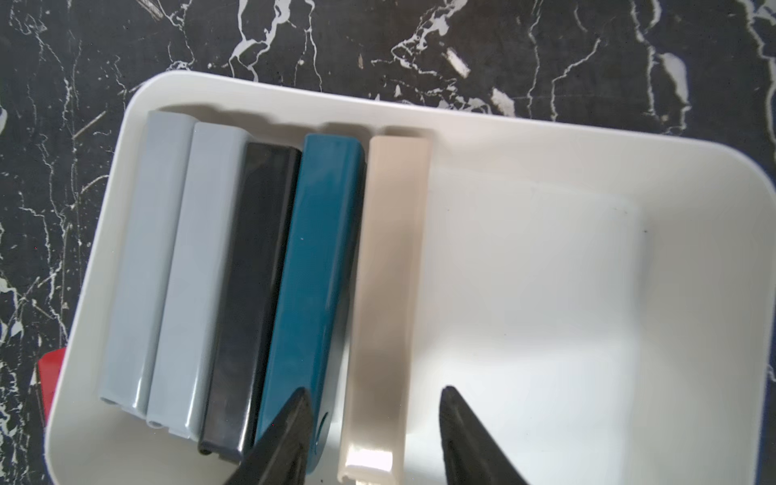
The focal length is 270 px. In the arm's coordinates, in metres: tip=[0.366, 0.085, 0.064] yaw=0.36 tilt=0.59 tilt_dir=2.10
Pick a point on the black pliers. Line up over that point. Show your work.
Black pliers: at (251, 294)
Spot straight below the gripper: (383, 387)
Offset right in the image ≈ -0.058 m
Offset up in the image ≈ 0.034 m
Image right, in the arm's axes = (cos(yaw), sin(yaw)) = (cos(0.36), sin(0.36)) = (0.936, 0.352)
Image up, in the arm's axes = (-sin(yaw), cos(yaw)) = (-0.352, 0.936)
Move = offset right × image right + offset up × image up = -0.058 × (0.936, 0.352) + 0.034 × (-0.352, 0.936) = (-0.066, 0.011) m
Goal = tip + move = (0.366, 0.085) + (-0.066, 0.011) = (0.300, 0.096) m
Length of the move = √((-0.066)² + 0.011²) = 0.067 m
Lined up to begin with (within 0.02 m)? 0.067 ≥ 0.02, so no
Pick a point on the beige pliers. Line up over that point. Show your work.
Beige pliers: at (386, 273)
Spot straight below the gripper: (383, 387)
Offset right in the image ≈ 0.001 m
Offset up in the image ≈ 0.042 m
Image right, in the arm's axes = (cos(yaw), sin(yaw)) = (cos(0.36), sin(0.36)) = (0.936, 0.352)
Image up, in the arm's axes = (-sin(yaw), cos(yaw)) = (-0.352, 0.936)
Move = offset right × image right + offset up × image up = 0.001 × (0.936, 0.352) + 0.042 × (-0.352, 0.936) = (-0.014, 0.040) m
Goal = tip + move = (0.366, 0.085) + (-0.014, 0.040) = (0.352, 0.125) m
Length of the move = √((-0.014)² + 0.040²) = 0.042 m
Lined up to begin with (within 0.02 m)? 0.042 ≥ 0.02, so no
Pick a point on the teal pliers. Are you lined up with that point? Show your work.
Teal pliers: at (319, 273)
Spot straight below the gripper: (383, 387)
Offset right in the image ≈ -0.027 m
Offset up in the image ≈ 0.042 m
Image right, in the arm's axes = (cos(yaw), sin(yaw)) = (cos(0.36), sin(0.36)) = (0.936, 0.352)
Image up, in the arm's axes = (-sin(yaw), cos(yaw)) = (-0.352, 0.936)
Move = offset right × image right + offset up × image up = -0.027 × (0.936, 0.352) + 0.042 × (-0.352, 0.936) = (-0.040, 0.030) m
Goal = tip + move = (0.366, 0.085) + (-0.040, 0.030) = (0.326, 0.115) m
Length of the move = √((-0.040)² + 0.030²) = 0.050 m
Lined up (within 0.02 m)? 0.050 ≥ 0.02, so no
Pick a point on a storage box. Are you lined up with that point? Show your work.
Storage box: at (629, 294)
Spot straight below the gripper: (383, 387)
Offset right in the image ≈ 0.118 m
Offset up in the image ≈ 0.033 m
Image right, in the arm's axes = (cos(yaw), sin(yaw)) = (cos(0.36), sin(0.36)) = (0.936, 0.352)
Image up, in the arm's axes = (-sin(yaw), cos(yaw)) = (-0.352, 0.936)
Move = offset right × image right + offset up × image up = 0.118 × (0.936, 0.352) + 0.033 × (-0.352, 0.936) = (0.099, 0.072) m
Goal = tip + move = (0.366, 0.085) + (0.099, 0.072) = (0.465, 0.157) m
Length of the move = √(0.099² + 0.072²) = 0.122 m
Lined up (within 0.02 m)? 0.122 ≥ 0.02, so no
